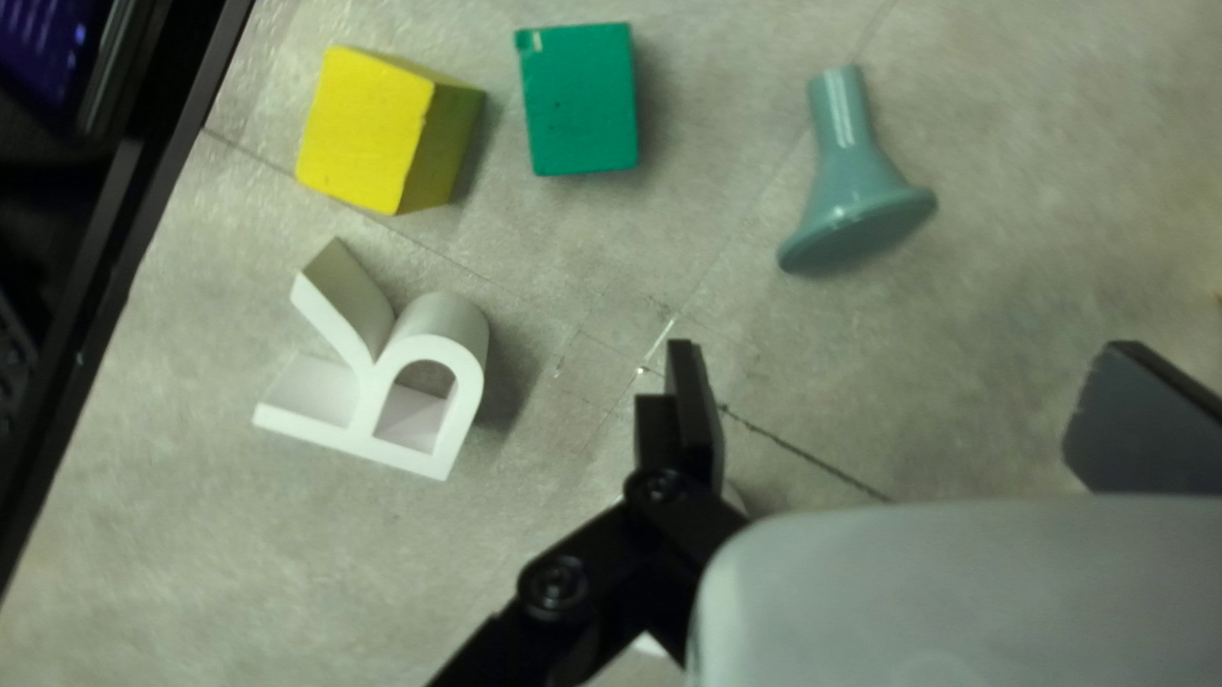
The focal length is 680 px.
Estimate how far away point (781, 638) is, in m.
0.07
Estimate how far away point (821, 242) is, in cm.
21.8
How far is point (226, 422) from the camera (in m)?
0.26
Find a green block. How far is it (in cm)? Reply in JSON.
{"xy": [579, 102], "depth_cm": 19.5}
